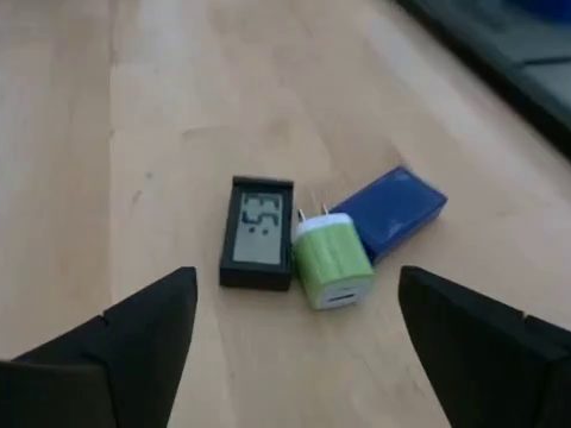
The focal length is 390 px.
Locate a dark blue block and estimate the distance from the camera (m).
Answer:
(389,212), 0.206 m

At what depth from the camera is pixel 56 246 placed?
0.620 feet

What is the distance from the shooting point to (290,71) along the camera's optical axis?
1.054ft

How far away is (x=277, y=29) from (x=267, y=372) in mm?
324

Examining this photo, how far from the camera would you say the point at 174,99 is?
28.1 cm

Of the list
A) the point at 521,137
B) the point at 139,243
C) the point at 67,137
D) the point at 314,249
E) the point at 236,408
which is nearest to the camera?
the point at 236,408

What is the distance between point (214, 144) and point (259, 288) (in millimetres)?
112

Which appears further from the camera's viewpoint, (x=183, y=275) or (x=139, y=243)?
(x=139, y=243)

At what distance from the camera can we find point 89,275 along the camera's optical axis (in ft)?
0.593

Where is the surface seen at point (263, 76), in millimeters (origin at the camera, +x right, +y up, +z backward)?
(-18, 112, -313)

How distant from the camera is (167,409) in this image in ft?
0.268

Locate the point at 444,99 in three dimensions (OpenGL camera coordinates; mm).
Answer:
(125, 91, -314)

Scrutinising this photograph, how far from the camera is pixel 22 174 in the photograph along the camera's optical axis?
0.716 feet

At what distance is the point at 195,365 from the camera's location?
0.523 ft

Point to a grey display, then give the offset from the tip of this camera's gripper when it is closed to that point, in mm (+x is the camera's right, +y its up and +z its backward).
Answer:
(257, 232), offset (-17, 10, -83)

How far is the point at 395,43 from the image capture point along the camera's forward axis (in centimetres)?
37.2

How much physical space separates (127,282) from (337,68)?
24.9 centimetres

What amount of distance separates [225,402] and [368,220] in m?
0.109

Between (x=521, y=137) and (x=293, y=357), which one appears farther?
(x=521, y=137)
